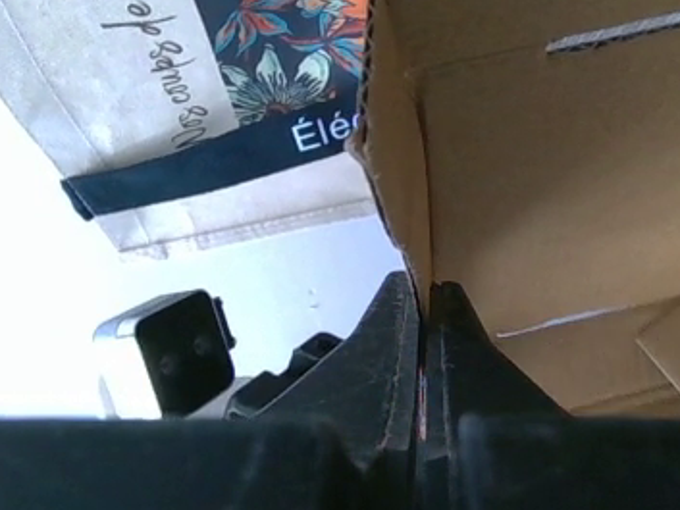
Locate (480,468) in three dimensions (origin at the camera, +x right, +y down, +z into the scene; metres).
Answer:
(0.007, 0.010, 0.035)

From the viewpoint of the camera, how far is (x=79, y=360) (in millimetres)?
747

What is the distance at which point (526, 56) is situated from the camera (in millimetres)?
97

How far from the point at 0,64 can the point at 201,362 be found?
179 millimetres

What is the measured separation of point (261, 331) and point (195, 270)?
0.277ft

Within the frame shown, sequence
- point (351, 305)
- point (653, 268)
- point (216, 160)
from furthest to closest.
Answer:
1. point (351, 305)
2. point (216, 160)
3. point (653, 268)

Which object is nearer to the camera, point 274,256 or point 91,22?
point 91,22

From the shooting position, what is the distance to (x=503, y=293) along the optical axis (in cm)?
18.0

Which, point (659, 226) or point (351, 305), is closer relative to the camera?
point (659, 226)

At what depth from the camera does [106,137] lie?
0.428m

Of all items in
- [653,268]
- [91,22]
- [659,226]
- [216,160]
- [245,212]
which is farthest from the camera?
[245,212]

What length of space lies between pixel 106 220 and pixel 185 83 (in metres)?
0.112

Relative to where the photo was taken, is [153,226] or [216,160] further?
[153,226]

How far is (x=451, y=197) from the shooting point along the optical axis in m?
0.130

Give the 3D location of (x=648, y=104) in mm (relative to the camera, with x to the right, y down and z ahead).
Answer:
(49, -24, 115)

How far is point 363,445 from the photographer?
0.073m

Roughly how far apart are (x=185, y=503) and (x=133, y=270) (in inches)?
28.76

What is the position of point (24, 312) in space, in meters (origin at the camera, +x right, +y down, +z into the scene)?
(-0.291, 0.052, 0.750)

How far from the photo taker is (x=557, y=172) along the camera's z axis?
131 mm

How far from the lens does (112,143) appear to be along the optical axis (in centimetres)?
43.5

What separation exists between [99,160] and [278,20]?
0.423 ft

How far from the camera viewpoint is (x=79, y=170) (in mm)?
444
